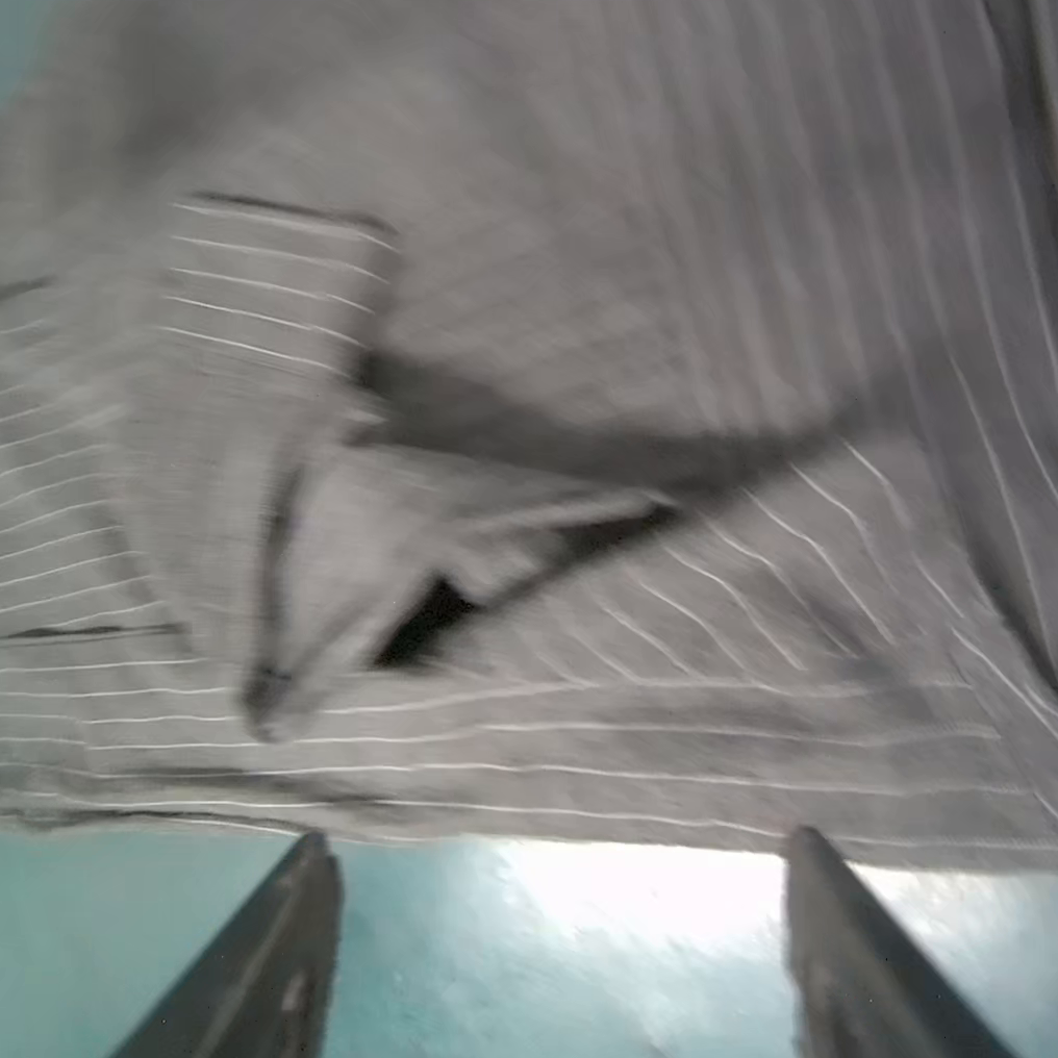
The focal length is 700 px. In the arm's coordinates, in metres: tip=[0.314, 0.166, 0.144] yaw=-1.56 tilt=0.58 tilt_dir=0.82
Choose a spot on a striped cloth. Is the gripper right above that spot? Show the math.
Striped cloth: at (611, 407)
Spot straight below the gripper: (701, 642)
Error right in the image: about -0.033 m
Error up in the image: about 0.060 m
Image right, in the arm's axes = (cos(yaw), sin(yaw)) = (cos(-1.56), sin(-1.56)) = (0.011, -1.000)
Image up, in the arm's axes = (-sin(yaw), cos(yaw)) = (1.000, 0.011)
Move = error right * image right + error up * image up = -0.033 * (0.011, -1.000) + 0.060 * (1.000, 0.011) = (0.060, 0.034) m
New position = tip + move = (0.314, 0.166) + (0.060, 0.034) = (0.374, 0.200) m
Length of the move = sqrt(0.060^2 + 0.034^2) = 0.069 m
Lined up (within 0.02 m)? 0.069 >= 0.02, so no
